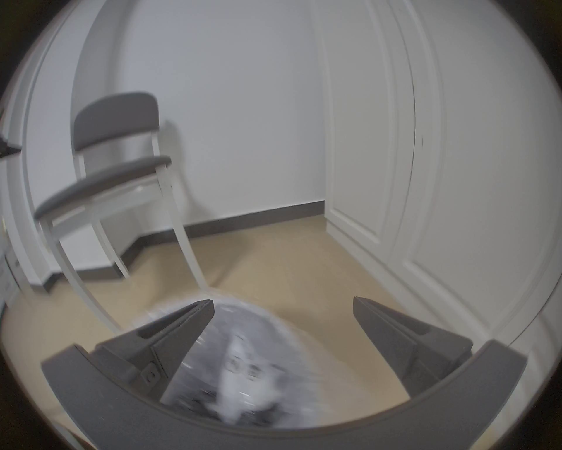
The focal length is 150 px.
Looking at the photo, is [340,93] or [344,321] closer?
[344,321]

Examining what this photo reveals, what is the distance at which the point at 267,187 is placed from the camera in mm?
804

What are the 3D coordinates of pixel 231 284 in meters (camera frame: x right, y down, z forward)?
(-0.176, 0.206, 0.502)

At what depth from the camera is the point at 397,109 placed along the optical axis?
9.71 inches

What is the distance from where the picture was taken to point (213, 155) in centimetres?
66.5

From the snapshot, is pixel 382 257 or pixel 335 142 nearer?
pixel 382 257

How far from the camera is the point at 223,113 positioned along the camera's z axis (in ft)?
1.946

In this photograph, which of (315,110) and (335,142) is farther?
(315,110)

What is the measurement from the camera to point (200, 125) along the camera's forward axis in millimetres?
586

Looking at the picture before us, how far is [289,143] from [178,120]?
0.573m

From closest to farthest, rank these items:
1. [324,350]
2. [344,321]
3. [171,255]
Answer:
[324,350] < [344,321] < [171,255]

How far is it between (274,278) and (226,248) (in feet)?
1.050

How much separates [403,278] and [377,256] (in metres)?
0.112

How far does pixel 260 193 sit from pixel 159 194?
1.830ft

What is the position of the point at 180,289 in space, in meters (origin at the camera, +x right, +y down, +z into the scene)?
(-0.370, 0.235, 0.470)

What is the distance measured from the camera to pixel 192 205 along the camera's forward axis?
732 millimetres

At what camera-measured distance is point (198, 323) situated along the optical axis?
0.221ft

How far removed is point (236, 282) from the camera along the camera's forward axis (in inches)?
20.08

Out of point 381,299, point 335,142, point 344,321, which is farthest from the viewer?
point 335,142

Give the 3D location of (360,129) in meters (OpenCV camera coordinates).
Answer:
(0.244, -0.295, 0.384)

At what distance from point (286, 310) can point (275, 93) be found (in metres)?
0.928

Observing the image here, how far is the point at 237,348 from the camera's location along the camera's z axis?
0.602 feet

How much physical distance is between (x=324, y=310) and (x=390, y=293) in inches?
9.07
